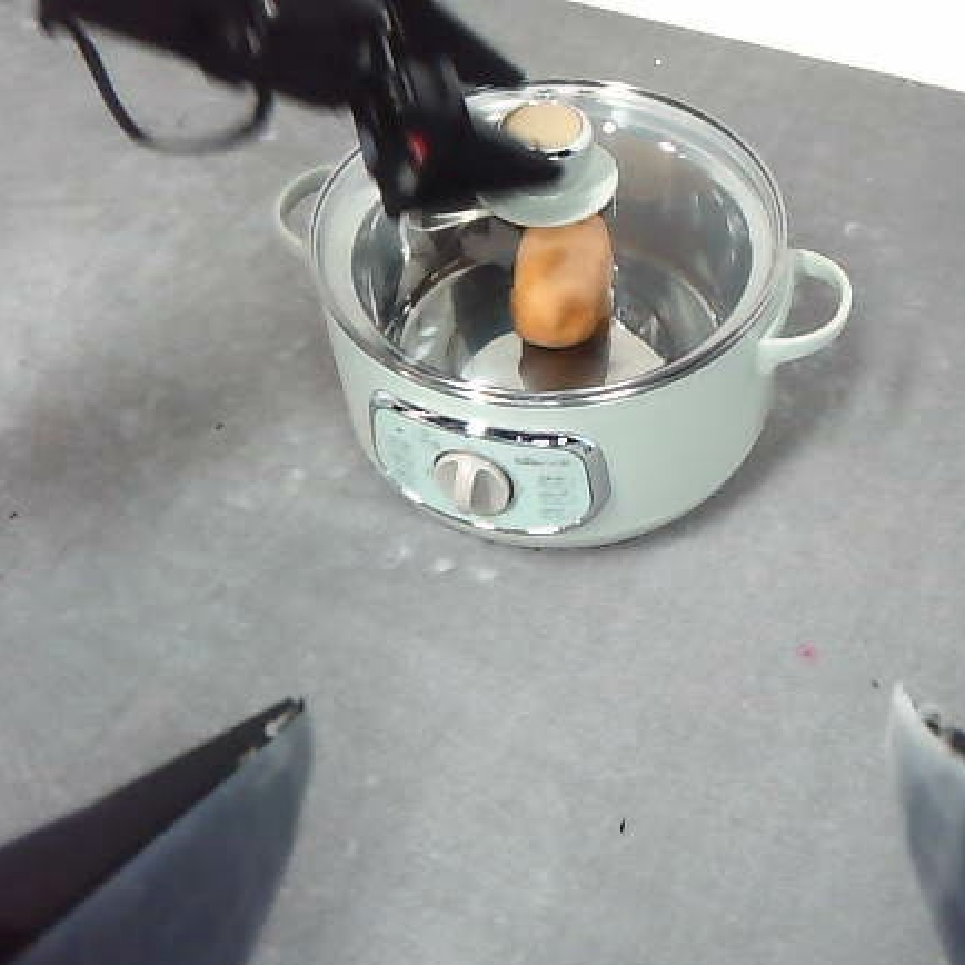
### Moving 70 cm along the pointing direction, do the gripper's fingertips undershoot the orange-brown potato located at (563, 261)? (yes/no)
No

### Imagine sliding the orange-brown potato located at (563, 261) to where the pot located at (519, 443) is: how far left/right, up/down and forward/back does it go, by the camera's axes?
1.6 cm left; 10.2 cm down; 7.1 cm back

